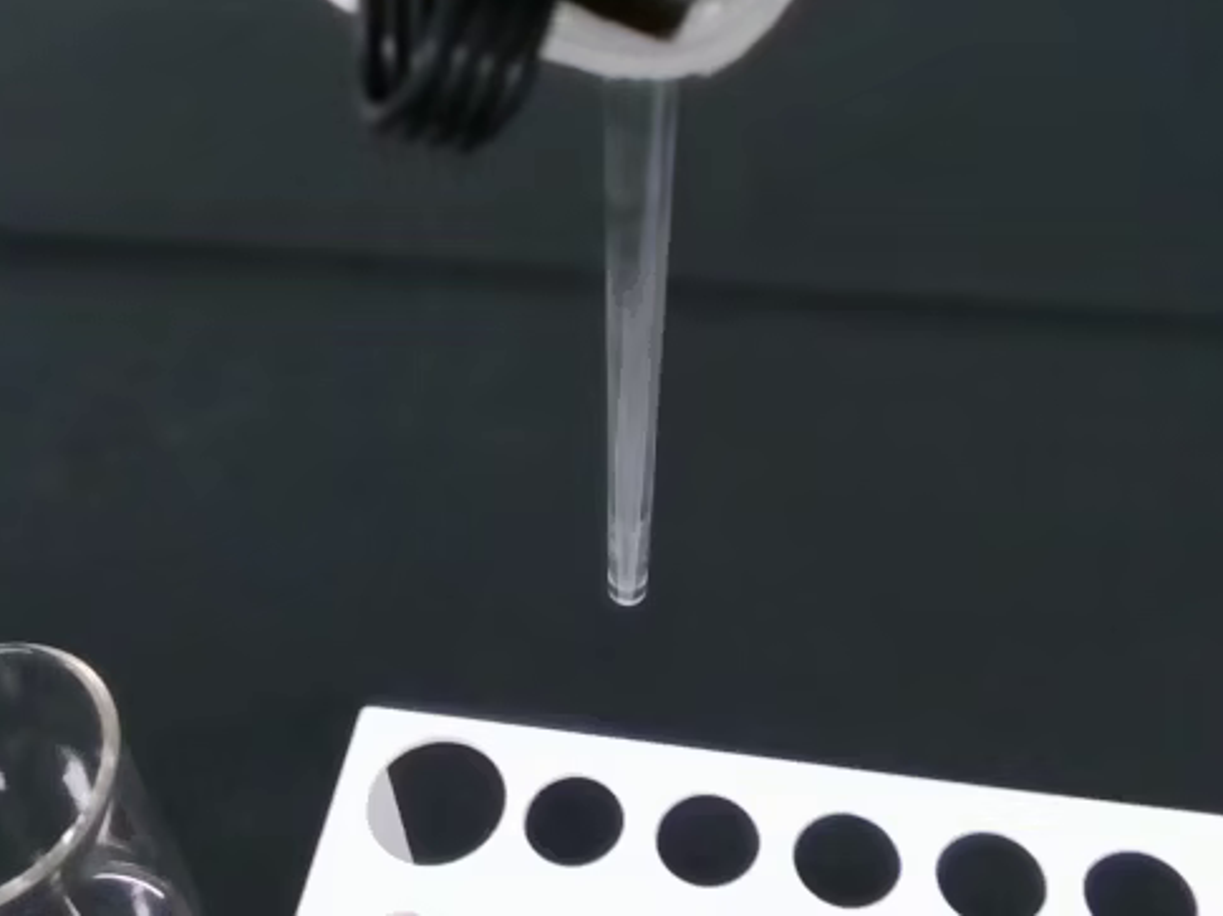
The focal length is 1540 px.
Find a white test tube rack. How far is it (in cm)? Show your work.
Position in the image: (775, 818)
Opposite edges: (329, 811), (1194, 811)
Span in the image = 1194 − 329 = 865 px
Physical span ≈ 18.6 cm
Depth = focal length × physical span / span in the image = 1540 × 18.6 / 865 = 33.1 cm
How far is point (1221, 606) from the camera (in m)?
0.462
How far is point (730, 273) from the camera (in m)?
0.590
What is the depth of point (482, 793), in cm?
35.0
